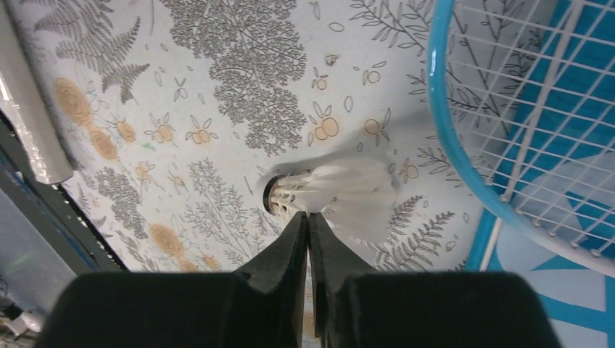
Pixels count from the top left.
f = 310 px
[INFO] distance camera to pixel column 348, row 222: 6.9 inches.
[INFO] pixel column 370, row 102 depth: 6.5 inches.
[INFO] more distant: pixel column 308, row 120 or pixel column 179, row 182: Pixel column 179, row 182.
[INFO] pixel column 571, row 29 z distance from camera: 4.3 inches.
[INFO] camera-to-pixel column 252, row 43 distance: 6.8 inches.
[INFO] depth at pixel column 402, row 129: 6.5 inches.
